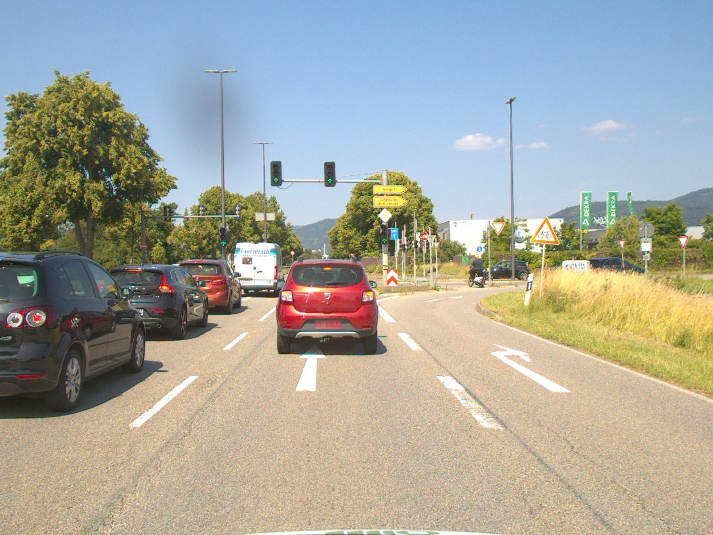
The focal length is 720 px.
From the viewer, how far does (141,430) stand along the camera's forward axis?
21.4 ft

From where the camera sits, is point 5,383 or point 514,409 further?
point 514,409

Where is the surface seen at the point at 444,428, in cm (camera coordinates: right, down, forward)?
(82, 144, 676)

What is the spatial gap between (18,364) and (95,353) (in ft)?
4.20

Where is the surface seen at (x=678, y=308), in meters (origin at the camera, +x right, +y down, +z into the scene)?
(7.33, 0.89, 16.52)

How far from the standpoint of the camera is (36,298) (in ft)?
22.6

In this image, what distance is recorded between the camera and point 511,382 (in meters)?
9.35

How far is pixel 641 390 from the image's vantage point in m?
8.79

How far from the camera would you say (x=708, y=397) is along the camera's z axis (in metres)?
8.30

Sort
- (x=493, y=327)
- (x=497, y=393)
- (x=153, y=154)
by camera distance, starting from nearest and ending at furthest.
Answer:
1. (x=497, y=393)
2. (x=493, y=327)
3. (x=153, y=154)

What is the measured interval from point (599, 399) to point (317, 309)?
4.99 metres

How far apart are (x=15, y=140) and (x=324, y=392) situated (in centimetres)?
5815

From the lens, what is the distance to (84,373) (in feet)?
25.0

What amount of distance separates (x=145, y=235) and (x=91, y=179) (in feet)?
44.5

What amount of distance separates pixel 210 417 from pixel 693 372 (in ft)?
21.6

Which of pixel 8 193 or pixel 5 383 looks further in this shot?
pixel 8 193

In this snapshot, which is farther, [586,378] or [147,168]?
[147,168]

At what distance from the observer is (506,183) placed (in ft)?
139

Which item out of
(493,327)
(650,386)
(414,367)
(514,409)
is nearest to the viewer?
(514,409)

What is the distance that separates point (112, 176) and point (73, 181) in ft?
12.2

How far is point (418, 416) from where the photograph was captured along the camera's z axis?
24.0 feet

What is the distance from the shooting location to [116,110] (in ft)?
193

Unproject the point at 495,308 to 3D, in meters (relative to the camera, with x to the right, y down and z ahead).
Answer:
(4.02, 1.14, 20.96)
